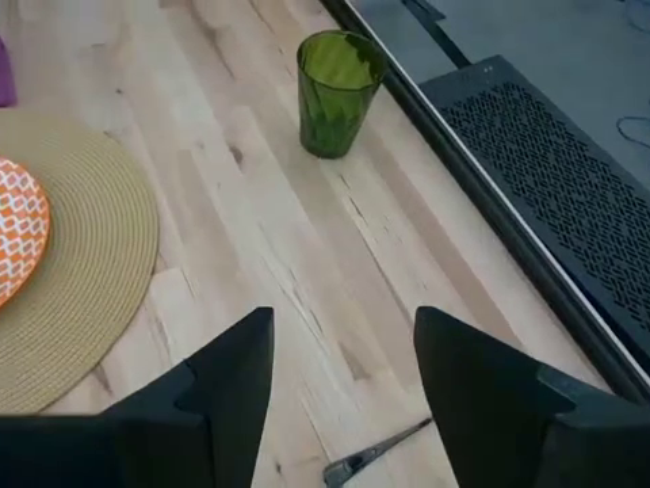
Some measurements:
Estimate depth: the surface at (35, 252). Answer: 390 mm
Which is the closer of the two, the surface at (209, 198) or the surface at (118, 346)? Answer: The surface at (118, 346)
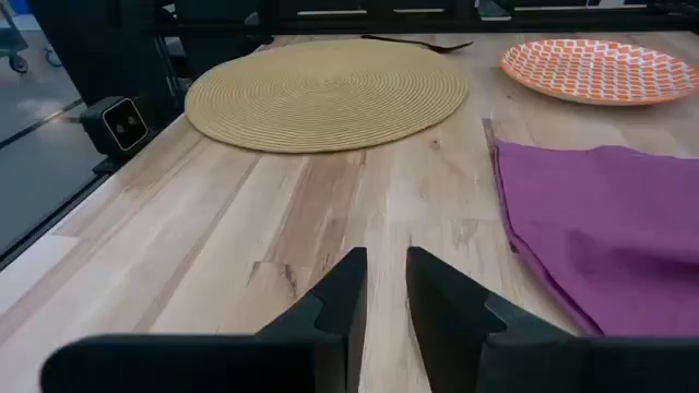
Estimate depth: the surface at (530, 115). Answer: 390 mm
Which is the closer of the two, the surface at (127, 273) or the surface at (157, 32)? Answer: The surface at (127, 273)
